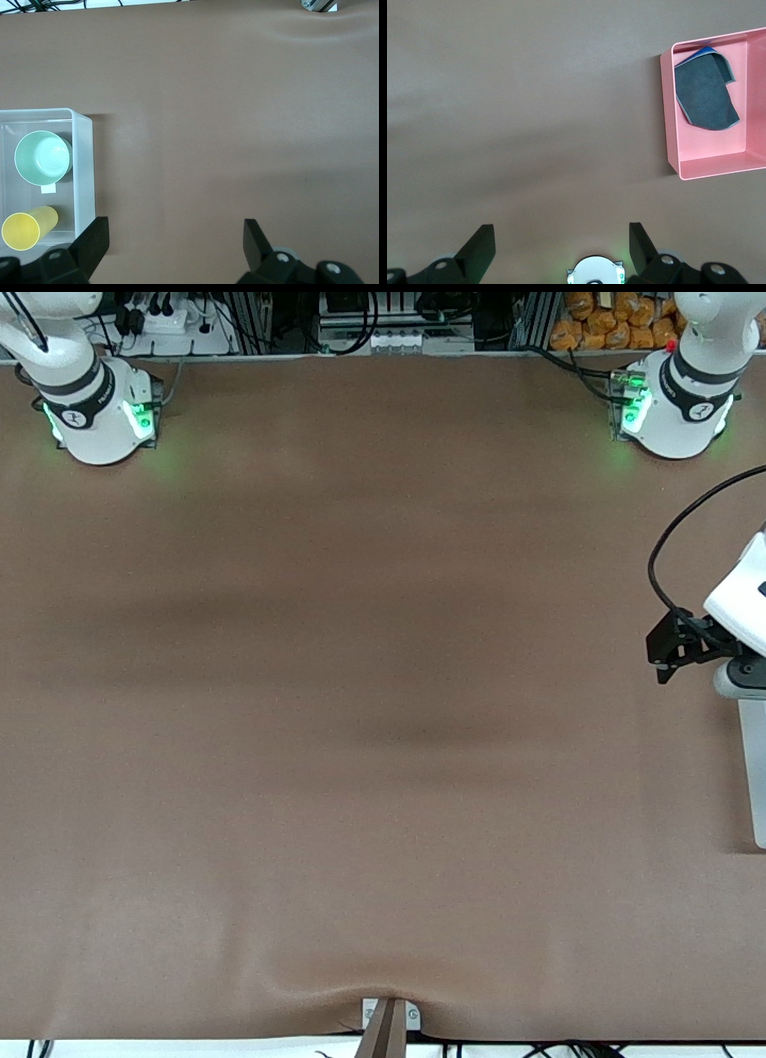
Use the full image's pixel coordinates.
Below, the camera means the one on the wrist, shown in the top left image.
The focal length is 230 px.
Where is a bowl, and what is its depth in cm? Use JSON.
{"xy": [41, 155], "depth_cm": 53.9}
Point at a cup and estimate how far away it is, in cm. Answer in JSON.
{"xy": [26, 227], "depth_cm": 48.7}
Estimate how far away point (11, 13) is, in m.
0.536
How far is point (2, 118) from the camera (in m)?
0.505
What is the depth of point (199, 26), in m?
0.531
